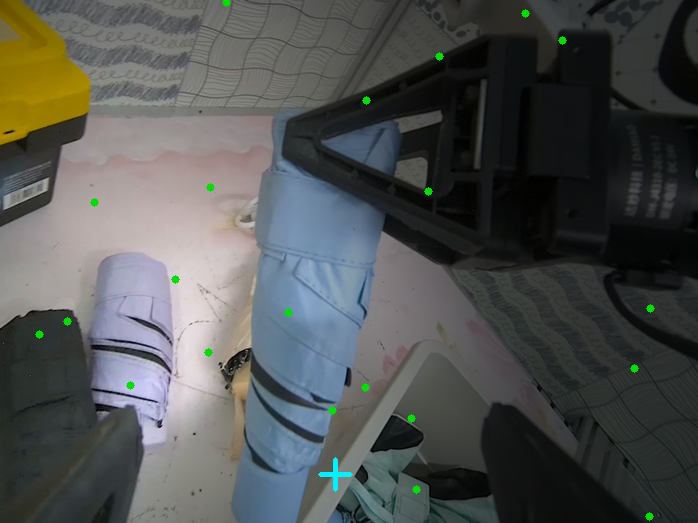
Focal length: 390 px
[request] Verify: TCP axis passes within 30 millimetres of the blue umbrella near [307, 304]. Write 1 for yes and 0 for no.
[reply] 1
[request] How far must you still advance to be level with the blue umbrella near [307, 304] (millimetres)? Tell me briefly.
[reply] About 58 millimetres.
